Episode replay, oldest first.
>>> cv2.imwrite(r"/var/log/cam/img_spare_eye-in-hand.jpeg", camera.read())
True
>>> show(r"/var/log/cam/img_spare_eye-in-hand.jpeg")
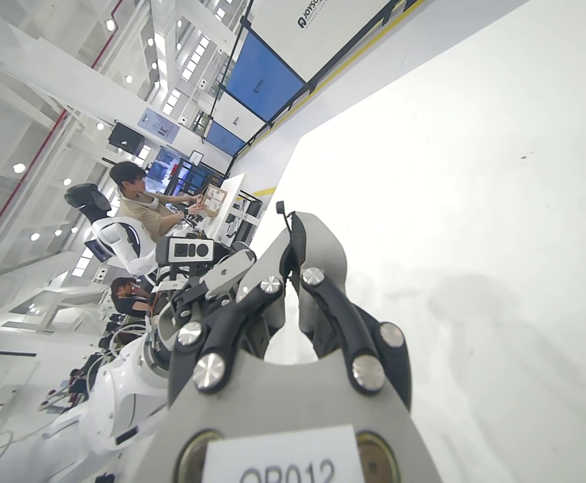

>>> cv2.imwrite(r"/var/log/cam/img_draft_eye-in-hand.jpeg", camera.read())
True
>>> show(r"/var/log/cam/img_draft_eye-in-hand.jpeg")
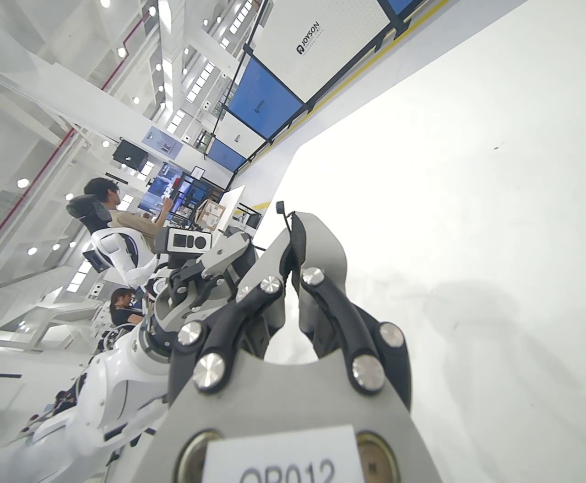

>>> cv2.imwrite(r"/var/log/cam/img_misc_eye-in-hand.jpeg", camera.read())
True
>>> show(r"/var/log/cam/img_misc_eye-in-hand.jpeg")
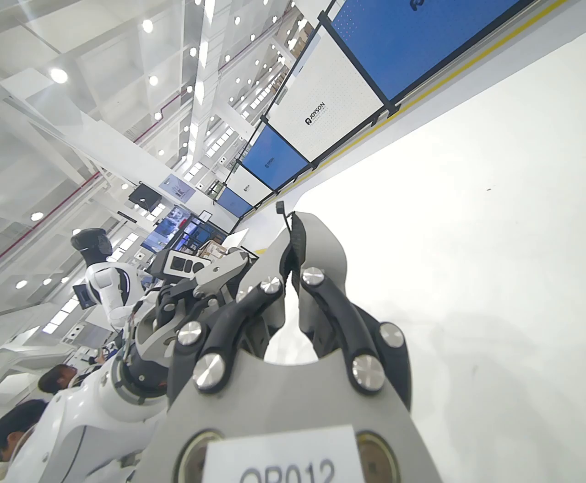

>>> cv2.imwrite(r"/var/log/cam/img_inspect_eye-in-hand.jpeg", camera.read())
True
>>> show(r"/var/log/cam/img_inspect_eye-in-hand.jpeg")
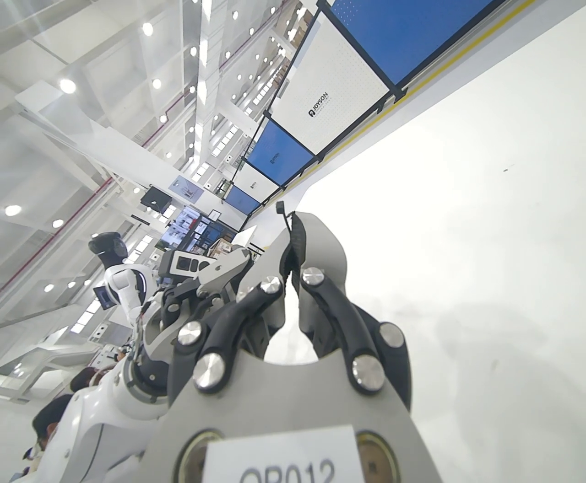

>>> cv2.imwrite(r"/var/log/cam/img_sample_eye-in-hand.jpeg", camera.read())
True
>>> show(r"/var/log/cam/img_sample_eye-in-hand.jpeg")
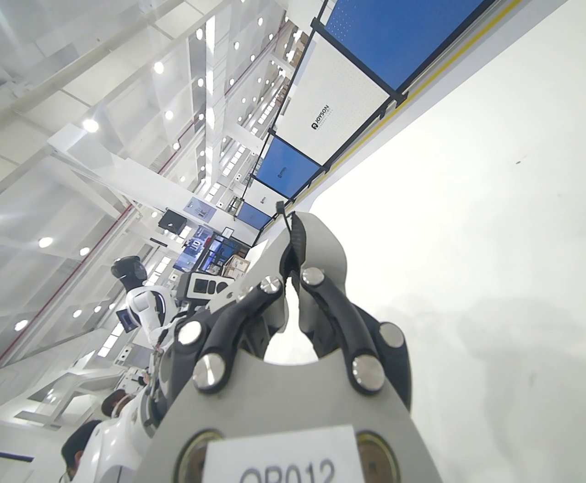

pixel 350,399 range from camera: 5.4 centimeters
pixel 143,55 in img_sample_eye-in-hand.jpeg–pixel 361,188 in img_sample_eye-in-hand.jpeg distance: 460.5 centimeters
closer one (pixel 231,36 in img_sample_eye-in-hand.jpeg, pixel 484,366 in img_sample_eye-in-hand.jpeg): pixel 484,366 in img_sample_eye-in-hand.jpeg
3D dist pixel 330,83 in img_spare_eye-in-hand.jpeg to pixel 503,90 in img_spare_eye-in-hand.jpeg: 277.2 centimeters
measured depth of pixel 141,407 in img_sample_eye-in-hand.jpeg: 18.4 centimeters
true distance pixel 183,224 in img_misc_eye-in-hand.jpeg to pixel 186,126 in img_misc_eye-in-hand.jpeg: 311.4 centimeters
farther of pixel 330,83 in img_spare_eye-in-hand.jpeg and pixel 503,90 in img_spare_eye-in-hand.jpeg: pixel 330,83 in img_spare_eye-in-hand.jpeg
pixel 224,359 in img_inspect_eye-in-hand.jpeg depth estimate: 6.1 centimeters
